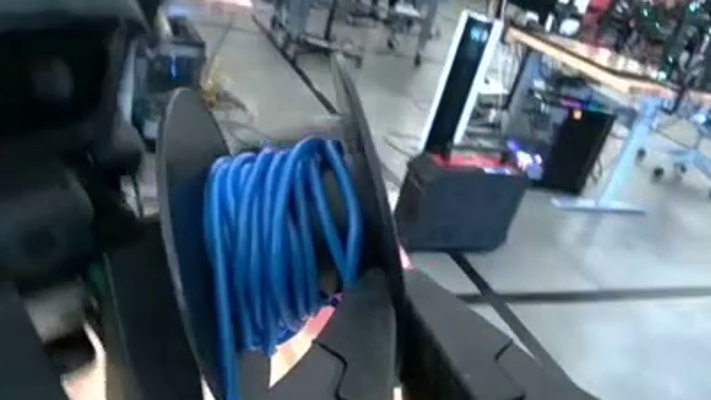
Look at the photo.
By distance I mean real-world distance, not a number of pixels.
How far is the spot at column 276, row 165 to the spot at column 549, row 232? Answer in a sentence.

Going straight from the spot at column 276, row 165 to the spot at column 549, row 232 covers 3.04 m.

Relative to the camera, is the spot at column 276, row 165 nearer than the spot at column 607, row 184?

yes

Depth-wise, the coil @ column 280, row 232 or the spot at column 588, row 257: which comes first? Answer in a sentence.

Looking at the coil @ column 280, row 232 and the spot at column 588, row 257, what sits nearer the lens is the coil @ column 280, row 232.

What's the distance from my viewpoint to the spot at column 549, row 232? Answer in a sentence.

The distance between the camera and the spot at column 549, row 232 comes out to 2.97 m.

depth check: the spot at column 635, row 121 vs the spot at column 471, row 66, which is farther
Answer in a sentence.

Between the spot at column 635, row 121 and the spot at column 471, row 66, the greater distance from the camera belongs to the spot at column 635, row 121.

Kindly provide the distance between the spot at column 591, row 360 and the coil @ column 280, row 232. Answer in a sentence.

A string stretched from the spot at column 591, row 360 to the coil @ column 280, row 232 would measure 2.24 m.

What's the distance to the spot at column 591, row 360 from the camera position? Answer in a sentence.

From the lens, the spot at column 591, row 360 is about 2.09 m away.

